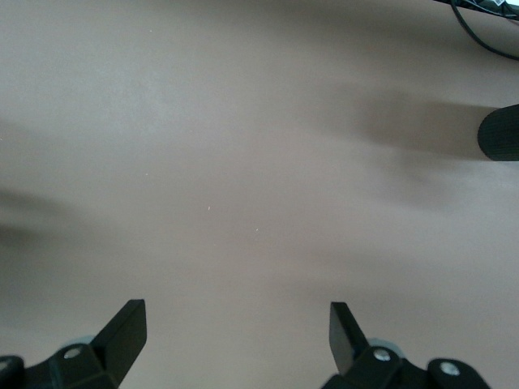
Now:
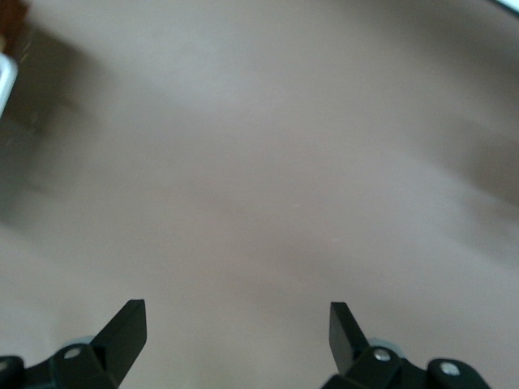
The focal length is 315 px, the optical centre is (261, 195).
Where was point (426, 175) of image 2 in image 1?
[319, 147]
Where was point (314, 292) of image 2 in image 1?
[251, 287]
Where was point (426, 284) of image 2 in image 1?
[355, 250]
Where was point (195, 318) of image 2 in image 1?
[148, 344]
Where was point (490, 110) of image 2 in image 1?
[357, 71]
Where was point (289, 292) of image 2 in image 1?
[228, 295]
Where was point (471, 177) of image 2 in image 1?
[362, 136]
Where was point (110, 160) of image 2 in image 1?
[27, 218]
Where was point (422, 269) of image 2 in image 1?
[347, 237]
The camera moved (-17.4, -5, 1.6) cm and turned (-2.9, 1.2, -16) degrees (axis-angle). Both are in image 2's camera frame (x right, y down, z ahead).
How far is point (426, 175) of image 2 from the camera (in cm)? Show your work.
Match in image 1: (319, 147)
Lens distortion: small
Without the rotation = (319, 147) rotated by (2.9, -1.2, 16) degrees = (326, 148)
Disparity in x = 326 - 426 = -100 px
Pixels from centre = 326 - 261 = 65 px
Depth = (focal length × move right - pixels from centre × move ahead) / disparity = (315 × (-17.4) - 65 × 1.6) / (-100) = (-5481 - 104) / (-100) = -5585 / (-100) = 55.9 cm
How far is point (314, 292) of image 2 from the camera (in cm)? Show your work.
Match in image 1: (251, 287)
Lens distortion: small
Without the rotation = (251, 287) rotated by (2.9, -1.2, 16) degrees = (222, 263)
Disparity in x = 222 - 314 = -92 px
Pixels from centre = 222 - 261 = -39 px
Depth = (focal length × move right - pixels from centre × move ahead) / disparity = (315 × (-17.4) - (-39) × 1.6) / (-92) = (-5481 - (-62.4)) / (-92) = -5418.6 / (-92) = 58.9 cm
